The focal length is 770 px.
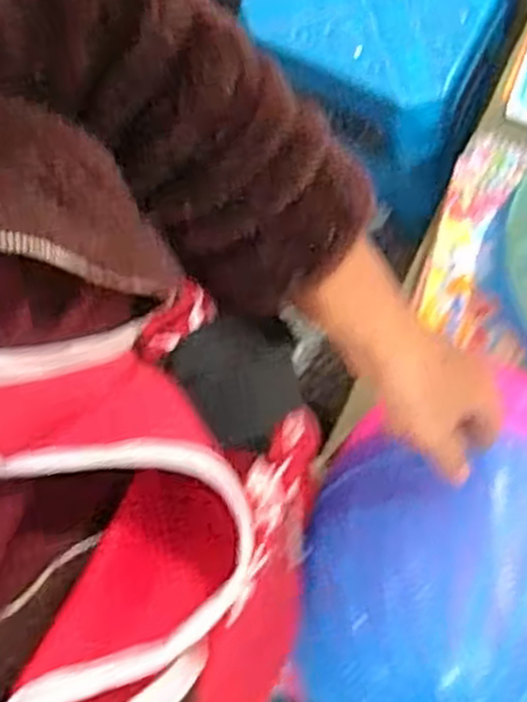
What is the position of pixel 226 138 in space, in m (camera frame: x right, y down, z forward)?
(-0.016, -0.093, 0.331)

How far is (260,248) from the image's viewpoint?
0.363 m

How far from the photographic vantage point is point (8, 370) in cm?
22.0

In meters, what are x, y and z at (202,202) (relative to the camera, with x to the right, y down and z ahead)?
(-0.026, -0.067, 0.341)

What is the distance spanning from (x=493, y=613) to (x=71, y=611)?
34.9 cm

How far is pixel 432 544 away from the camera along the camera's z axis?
51.9 cm

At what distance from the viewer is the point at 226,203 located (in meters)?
0.342

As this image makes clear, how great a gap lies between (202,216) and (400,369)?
5.80 inches

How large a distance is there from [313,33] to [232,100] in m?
0.611

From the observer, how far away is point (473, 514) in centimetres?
51.9

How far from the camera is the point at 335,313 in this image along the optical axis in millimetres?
401

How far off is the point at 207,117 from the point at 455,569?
0.339m

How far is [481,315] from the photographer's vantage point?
70.4cm

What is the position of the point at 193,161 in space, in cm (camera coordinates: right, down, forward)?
(-3.0, -8.3, 33.4)

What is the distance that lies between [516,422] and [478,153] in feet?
0.922

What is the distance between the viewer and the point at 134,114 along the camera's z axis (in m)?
0.312

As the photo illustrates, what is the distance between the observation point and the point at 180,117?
1.049ft
